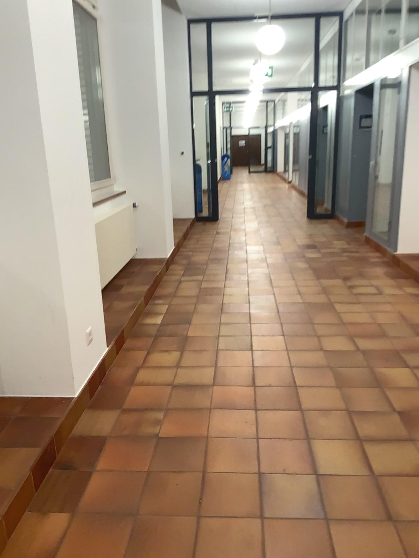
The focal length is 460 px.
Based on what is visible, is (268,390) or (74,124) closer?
(74,124)

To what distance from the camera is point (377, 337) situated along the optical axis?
338 centimetres

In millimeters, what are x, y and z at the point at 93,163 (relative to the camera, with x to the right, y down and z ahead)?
(-1214, -1159, 4891)

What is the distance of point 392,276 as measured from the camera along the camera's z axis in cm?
482

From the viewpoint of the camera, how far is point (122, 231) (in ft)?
15.5

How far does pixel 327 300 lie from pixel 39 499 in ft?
9.65

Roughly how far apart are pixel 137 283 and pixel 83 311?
1.88 m

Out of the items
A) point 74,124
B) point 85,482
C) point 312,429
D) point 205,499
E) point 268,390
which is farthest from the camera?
point 268,390

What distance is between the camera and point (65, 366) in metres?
2.48

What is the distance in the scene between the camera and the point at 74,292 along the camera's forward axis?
8.34ft

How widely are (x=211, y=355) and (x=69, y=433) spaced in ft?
3.78

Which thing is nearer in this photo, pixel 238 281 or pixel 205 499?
pixel 205 499

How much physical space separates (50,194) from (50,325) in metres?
0.68

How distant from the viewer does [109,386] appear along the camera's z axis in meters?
2.81

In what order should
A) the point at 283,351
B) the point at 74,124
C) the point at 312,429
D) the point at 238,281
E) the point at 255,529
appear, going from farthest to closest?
the point at 238,281 > the point at 283,351 > the point at 74,124 > the point at 312,429 > the point at 255,529

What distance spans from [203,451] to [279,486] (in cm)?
41

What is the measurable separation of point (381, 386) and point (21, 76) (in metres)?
2.51

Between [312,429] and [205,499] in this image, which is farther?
[312,429]

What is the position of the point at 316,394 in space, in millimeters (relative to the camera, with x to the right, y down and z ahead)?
(617, 697, 2646)

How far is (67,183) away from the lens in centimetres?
240

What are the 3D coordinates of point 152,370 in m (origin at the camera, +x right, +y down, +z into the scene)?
(-0.36, 0.64, 3.00)

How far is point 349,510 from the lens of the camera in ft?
5.95

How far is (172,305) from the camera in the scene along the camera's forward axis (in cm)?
416
